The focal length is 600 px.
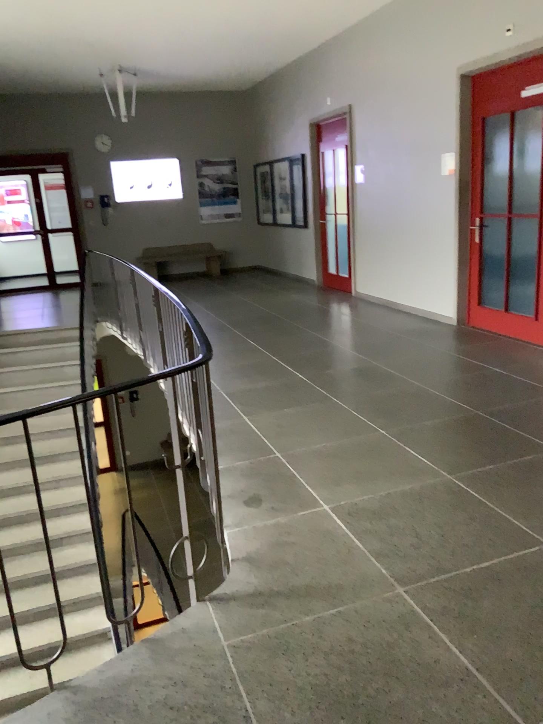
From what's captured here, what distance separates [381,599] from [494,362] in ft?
10.3

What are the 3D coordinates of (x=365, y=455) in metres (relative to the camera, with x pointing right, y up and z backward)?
(0.53, -0.57, -3.39)

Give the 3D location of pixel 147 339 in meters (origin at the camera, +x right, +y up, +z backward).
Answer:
(-0.92, 0.11, -4.48)

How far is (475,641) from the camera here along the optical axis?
196cm

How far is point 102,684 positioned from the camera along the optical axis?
190 cm

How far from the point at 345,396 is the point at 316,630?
7.92 feet

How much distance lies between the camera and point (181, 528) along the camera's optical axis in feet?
7.44

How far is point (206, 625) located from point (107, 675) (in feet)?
1.19

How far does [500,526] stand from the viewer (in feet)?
8.52

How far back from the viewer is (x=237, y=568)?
244 cm

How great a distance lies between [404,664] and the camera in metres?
1.89

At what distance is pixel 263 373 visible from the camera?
4992mm

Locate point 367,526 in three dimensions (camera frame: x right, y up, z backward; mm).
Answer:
(435, -768, -2680)

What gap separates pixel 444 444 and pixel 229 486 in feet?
4.15

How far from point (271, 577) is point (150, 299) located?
290cm

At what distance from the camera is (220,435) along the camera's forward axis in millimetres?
3812

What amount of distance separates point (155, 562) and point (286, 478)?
118 cm

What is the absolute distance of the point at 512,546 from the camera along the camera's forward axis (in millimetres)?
2453
